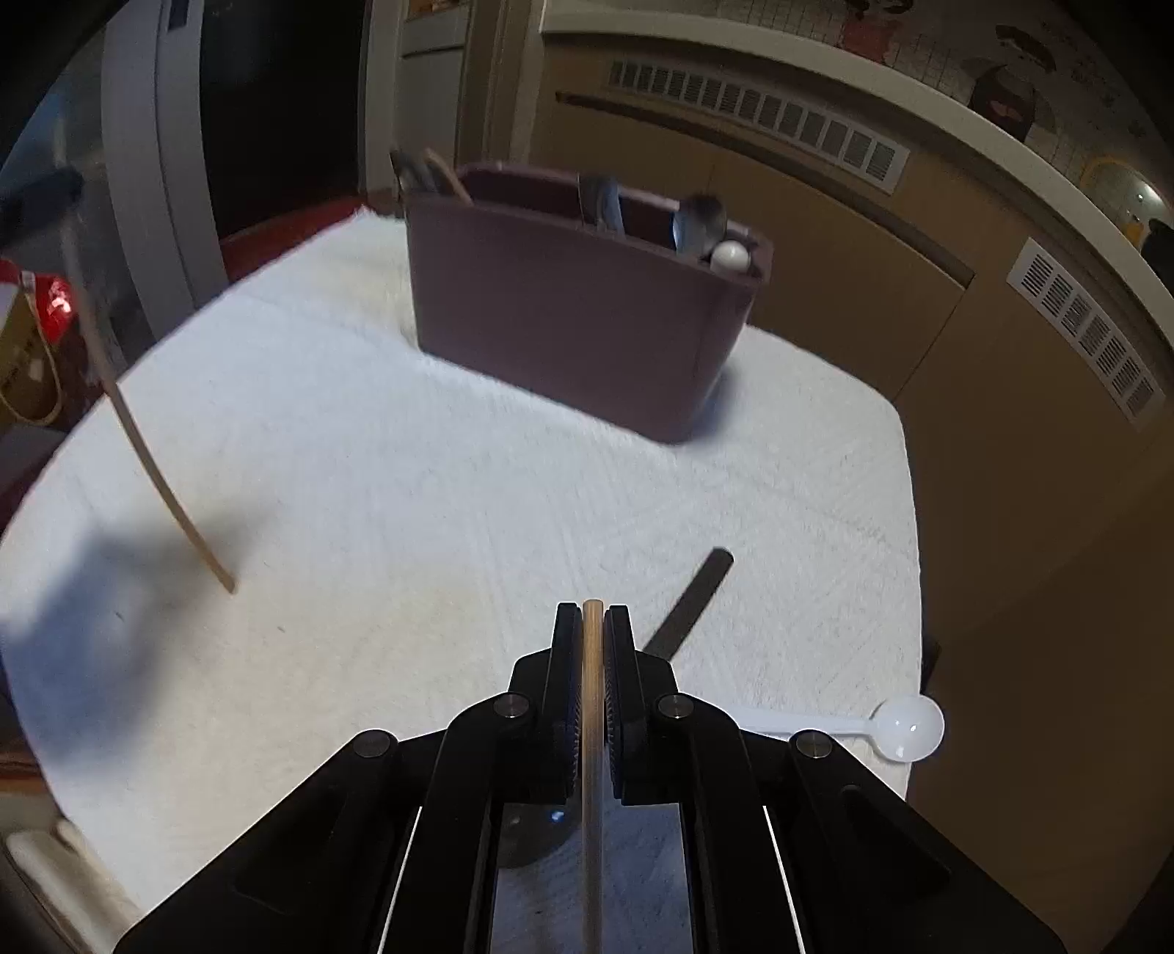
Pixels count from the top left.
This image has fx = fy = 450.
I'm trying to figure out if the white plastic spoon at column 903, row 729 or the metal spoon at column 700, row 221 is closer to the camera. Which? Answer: white plastic spoon
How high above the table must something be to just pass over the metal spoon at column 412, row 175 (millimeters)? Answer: 121
